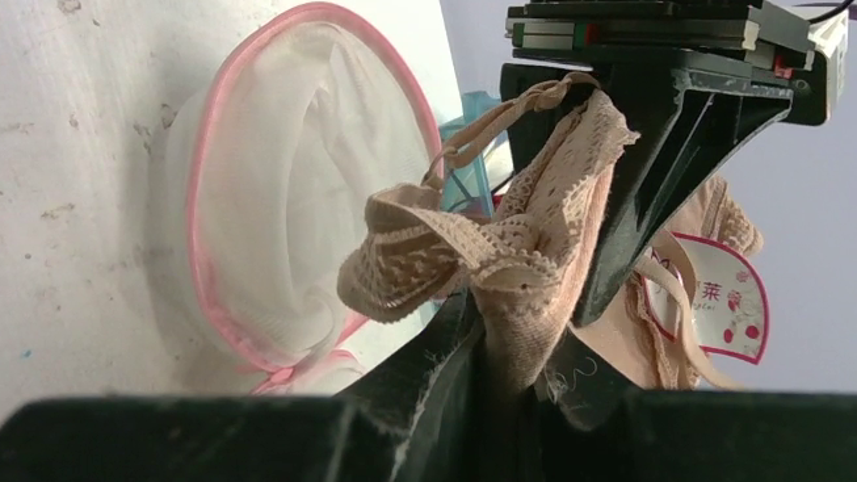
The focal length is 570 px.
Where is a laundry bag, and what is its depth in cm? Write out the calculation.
Location: (330, 97)
Opposite edges: (230, 349), (349, 11)
Apparent size = √((349 − 230)² + (349 − 11)²) = 358 px
True size ≈ 17.8 cm
Depth = focal length × true size / apparent size = 570 × 17.8 / 358 = 28.3 cm
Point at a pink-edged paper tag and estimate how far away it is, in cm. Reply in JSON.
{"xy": [731, 298], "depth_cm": 20.4}
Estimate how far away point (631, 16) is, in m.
0.158
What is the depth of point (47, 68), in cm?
22.2
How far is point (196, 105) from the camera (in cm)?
27.3
